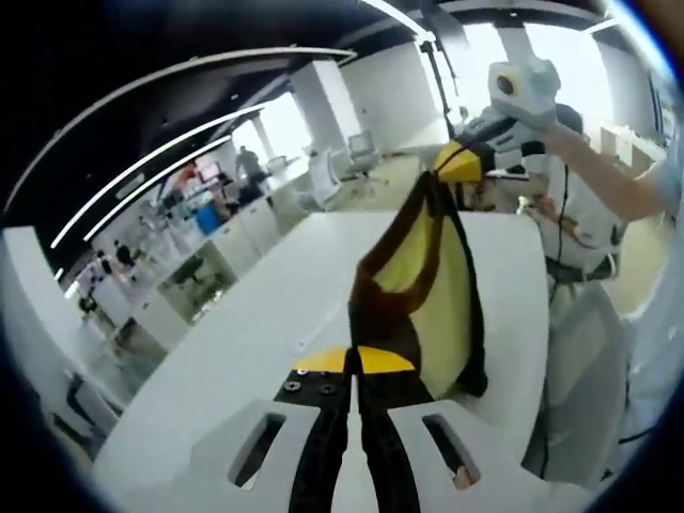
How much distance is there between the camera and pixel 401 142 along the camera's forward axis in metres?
4.783

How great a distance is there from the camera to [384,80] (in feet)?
12.918

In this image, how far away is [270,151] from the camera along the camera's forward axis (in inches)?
263.47

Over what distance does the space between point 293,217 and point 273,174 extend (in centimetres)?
174.4

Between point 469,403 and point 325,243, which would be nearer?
point 469,403

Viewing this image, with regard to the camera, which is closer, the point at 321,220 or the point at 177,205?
the point at 321,220

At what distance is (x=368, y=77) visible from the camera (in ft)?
13.231

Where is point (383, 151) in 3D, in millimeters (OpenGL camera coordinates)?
(791, 2458, -5163)

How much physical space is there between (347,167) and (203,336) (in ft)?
12.192

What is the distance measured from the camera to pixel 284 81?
414.6 cm

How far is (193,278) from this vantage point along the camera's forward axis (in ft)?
8.374

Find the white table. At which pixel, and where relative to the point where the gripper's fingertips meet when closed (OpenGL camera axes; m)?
(257,330), offset (-0.314, -0.217, -0.561)

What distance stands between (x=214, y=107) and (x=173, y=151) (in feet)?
9.059

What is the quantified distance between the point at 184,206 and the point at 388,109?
5.445 meters

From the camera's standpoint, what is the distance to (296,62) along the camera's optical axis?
9.871 ft

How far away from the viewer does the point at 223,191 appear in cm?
397.7

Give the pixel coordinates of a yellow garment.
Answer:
(428,288)

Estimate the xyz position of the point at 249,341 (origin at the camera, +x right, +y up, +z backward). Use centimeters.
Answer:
(-33.4, -29.7, -65.3)

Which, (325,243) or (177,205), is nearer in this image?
(325,243)
